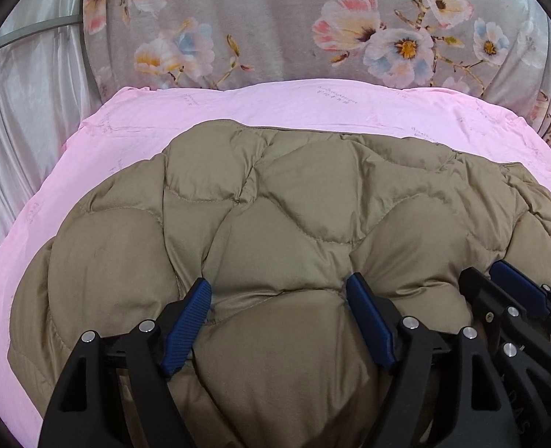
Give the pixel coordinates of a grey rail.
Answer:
[37,28]

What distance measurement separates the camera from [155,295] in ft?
0.306

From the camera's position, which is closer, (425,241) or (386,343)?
(386,343)

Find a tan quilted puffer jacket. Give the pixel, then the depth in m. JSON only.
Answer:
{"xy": [296, 208], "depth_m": 0.122}

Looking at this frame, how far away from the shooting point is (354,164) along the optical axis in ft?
0.461

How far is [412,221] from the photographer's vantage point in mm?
104

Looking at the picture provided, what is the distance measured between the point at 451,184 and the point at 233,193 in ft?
0.489

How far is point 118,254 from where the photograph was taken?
96mm

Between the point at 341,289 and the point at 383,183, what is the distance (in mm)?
68

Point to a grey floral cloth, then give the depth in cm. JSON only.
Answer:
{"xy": [278, 36], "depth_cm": 42.5}

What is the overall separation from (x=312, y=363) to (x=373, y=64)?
66.8cm

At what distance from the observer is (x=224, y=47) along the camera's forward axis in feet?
1.493

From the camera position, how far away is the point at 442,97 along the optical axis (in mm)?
432

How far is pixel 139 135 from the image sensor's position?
368 millimetres

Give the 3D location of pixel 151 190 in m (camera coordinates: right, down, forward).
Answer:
(-0.078, -0.021, 0.126)

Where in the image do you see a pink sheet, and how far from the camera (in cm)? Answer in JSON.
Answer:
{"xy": [314, 106], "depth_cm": 39.8}

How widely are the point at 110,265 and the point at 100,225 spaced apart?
3.1 cm

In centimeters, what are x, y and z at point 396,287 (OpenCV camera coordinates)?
(5.7, 3.0, 9.2)

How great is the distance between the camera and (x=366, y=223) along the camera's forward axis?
115mm

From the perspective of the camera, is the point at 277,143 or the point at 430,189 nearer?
the point at 430,189

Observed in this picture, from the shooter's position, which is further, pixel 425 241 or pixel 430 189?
pixel 430 189
